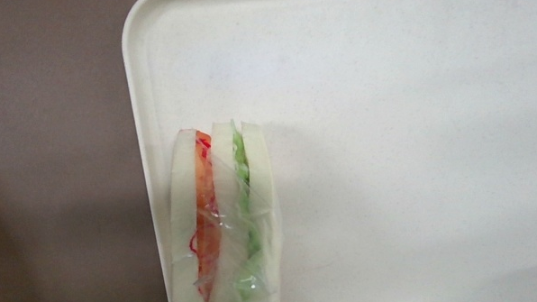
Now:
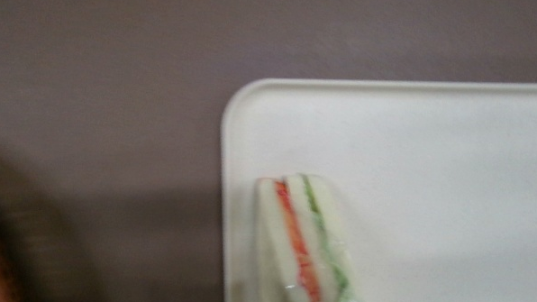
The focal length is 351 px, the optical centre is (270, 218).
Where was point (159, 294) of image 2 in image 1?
[90, 261]
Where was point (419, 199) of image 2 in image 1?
[371, 119]
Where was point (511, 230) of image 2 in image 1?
[487, 146]
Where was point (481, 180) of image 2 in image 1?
[444, 88]
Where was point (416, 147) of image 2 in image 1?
[360, 54]
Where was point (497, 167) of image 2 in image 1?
[462, 69]
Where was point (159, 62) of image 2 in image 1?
out of view
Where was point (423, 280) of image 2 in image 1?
[388, 217]
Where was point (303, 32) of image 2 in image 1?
out of view
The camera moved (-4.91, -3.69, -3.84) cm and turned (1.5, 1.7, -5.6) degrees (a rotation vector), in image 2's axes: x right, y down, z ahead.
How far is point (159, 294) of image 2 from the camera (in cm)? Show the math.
In image 1: (90, 261)
Lens distortion: small
Corrected for the turn = (90, 261) rotated by (-1.5, -1.7, 5.6) degrees = (72, 252)
Disparity in x = 72 - 159 = -87 px
Pixels from centre = 72 - 270 = -198 px
Depth = (focal length × move right - pixels from centre × move ahead) / disparity = (351 × (-4.91) - (-198) × (-3.84)) / (-87) = (-1723.41 - 760.32) / (-87) = -2483.73 / (-87) = 28.5 cm
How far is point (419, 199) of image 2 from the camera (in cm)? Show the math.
In image 1: (371, 119)
Lens distortion: small
Corrected for the turn = (371, 119) rotated by (-1.5, -1.7, 5.6) degrees = (368, 139)
Disparity in y = 139 - 199 = -60 px
Pixels from centre = 139 - 218 = -79 px
Depth = (focal length × move down - pixels from centre × move ahead) / disparity = (351 × (-3.69) - (-79) × (-3.84)) / (-60) = (-1295.19 - 303.36) / (-60) = -1598.55 / (-60) = 26.6 cm
